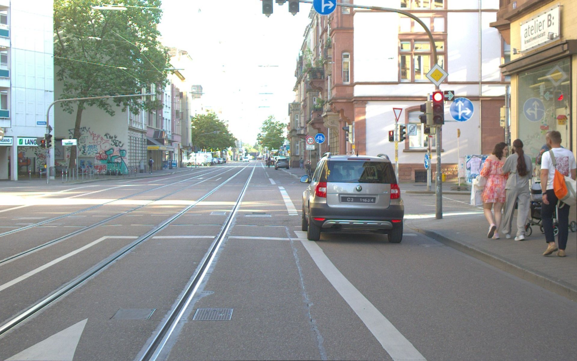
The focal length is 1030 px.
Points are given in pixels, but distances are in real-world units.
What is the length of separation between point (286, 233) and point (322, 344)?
1334 centimetres

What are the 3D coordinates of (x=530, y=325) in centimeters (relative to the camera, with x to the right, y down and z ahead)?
(227, 137, 960)

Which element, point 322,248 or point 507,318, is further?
point 322,248

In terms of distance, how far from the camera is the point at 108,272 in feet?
42.6

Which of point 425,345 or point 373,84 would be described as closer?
point 425,345

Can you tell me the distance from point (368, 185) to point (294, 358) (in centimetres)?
1129

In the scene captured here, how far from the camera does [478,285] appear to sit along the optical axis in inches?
520

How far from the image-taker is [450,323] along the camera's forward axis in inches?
378

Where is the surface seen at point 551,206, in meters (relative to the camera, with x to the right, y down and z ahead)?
(3.76, 0.42, 14.59)

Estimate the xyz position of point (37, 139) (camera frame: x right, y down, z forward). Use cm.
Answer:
(-1836, -276, 7592)

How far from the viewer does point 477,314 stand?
10.3 metres

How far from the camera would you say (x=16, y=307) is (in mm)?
9953

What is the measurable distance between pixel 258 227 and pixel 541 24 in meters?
7.57

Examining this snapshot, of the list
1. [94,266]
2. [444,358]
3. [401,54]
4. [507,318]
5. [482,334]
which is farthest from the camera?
[401,54]

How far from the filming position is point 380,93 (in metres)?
58.1

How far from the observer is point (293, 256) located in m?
16.3

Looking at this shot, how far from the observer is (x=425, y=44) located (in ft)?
191

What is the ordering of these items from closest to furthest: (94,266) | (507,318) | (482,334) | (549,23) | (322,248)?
(482,334) < (507,318) < (94,266) < (322,248) < (549,23)

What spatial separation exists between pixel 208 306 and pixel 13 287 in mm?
2458

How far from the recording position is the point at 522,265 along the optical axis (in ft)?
47.9

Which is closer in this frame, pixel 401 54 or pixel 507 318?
pixel 507 318

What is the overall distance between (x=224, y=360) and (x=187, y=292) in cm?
401

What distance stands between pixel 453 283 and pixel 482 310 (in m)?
2.57
